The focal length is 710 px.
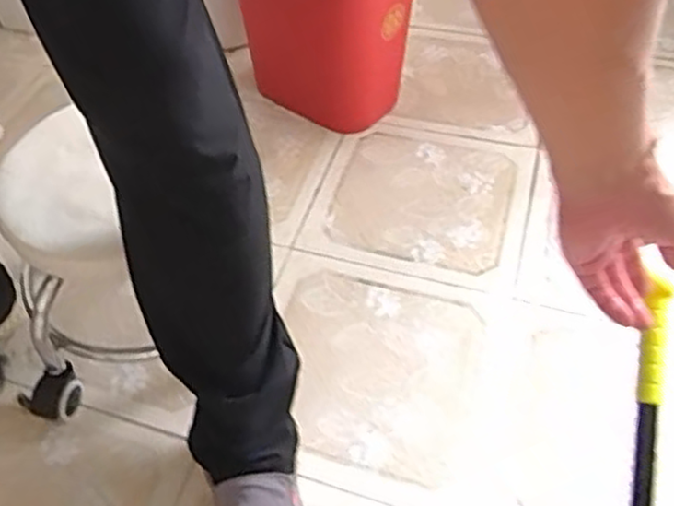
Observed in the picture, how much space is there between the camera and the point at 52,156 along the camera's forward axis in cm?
76.3

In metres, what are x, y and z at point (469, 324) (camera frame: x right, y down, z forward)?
(0.161, 0.087, 0.895)

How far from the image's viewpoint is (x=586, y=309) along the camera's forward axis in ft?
2.98

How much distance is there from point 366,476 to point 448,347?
190 mm

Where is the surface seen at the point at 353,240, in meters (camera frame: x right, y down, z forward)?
(0.022, -0.019, 0.995)

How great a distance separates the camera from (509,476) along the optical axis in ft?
2.54

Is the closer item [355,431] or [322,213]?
[355,431]

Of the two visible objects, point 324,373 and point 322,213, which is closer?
point 324,373

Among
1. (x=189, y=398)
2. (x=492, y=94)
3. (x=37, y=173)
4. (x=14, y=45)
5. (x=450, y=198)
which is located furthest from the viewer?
(x=14, y=45)

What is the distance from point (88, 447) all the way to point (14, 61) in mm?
892

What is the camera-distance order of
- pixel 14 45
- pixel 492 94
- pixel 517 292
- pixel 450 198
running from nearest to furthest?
pixel 517 292 → pixel 450 198 → pixel 492 94 → pixel 14 45

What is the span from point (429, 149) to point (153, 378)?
1.801 feet

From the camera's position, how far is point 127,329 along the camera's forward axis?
912 mm

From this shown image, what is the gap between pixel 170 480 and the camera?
76.1cm

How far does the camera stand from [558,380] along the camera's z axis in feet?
2.76

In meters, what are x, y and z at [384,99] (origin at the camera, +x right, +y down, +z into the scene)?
(0.073, -0.238, 1.081)

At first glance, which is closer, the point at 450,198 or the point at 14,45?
the point at 450,198

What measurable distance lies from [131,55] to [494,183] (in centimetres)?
72.3

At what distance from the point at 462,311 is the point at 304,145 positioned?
0.38 metres

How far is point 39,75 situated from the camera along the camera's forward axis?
4.424ft

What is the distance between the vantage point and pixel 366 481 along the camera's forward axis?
76.9cm

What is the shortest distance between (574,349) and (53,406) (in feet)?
2.00

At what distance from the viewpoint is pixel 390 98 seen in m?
1.10
